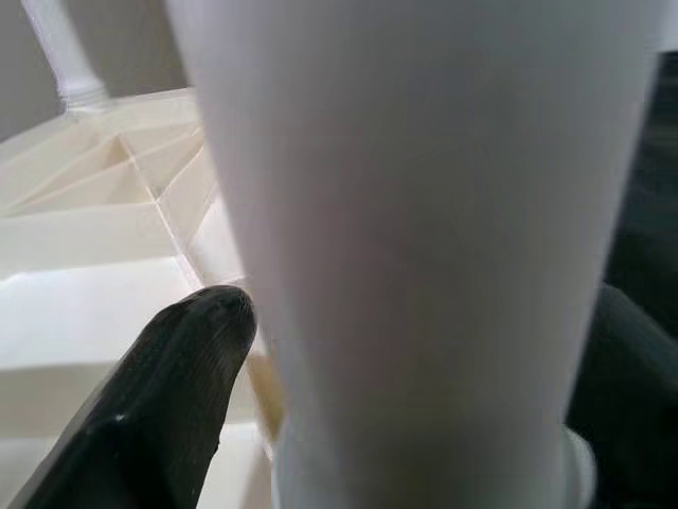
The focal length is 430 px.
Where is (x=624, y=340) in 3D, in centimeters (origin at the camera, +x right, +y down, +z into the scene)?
(4.3, 1.4, 6.5)

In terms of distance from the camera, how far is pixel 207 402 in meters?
0.072

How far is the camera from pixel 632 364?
2.49 inches

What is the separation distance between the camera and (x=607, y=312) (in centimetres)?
6.7

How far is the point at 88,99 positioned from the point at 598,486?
48.0 cm

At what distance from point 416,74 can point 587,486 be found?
0.228ft

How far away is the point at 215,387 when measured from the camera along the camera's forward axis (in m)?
0.076

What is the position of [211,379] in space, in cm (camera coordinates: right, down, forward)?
(-2.2, 2.2, 7.3)

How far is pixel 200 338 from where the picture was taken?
0.072 metres

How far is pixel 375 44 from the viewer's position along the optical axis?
7.5 cm

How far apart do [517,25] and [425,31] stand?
0.54 inches

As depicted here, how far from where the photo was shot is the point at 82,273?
23.9 centimetres

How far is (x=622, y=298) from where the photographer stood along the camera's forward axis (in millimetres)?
70

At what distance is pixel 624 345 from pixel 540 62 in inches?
1.79

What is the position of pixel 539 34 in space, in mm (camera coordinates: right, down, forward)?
(33, -36, 71)

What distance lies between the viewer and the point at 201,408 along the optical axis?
0.070 metres
